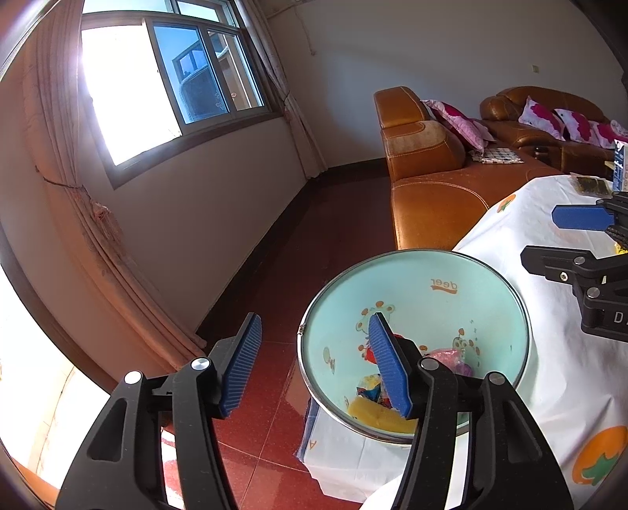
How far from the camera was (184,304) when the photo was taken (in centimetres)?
100.4

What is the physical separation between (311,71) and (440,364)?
2.785 m

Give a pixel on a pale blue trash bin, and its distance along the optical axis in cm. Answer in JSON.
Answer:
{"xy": [439, 274], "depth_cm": 27.2}

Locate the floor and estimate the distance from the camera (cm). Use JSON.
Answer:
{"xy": [275, 243], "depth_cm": 177.2}

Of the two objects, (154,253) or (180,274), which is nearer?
(154,253)

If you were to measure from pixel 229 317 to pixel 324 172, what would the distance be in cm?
192.3

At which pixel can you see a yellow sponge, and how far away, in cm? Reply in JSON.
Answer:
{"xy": [376, 415], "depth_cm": 22.3}

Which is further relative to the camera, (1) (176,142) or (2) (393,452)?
(1) (176,142)

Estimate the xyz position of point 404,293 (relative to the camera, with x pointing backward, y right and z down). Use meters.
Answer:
(-0.309, 0.121, 0.048)

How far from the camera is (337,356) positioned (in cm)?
28.2

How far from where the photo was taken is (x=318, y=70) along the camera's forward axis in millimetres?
1987

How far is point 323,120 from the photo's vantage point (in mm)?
2313

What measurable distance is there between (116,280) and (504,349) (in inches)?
36.51

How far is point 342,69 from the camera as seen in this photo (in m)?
1.937

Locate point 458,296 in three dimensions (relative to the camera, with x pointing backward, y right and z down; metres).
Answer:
(-0.266, 0.183, 0.049)

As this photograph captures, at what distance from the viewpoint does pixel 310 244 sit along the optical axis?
165.2cm

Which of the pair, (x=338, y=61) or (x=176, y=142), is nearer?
(x=176, y=142)

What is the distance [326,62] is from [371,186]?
4.748 ft

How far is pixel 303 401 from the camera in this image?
0.747m

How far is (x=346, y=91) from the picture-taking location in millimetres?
2081
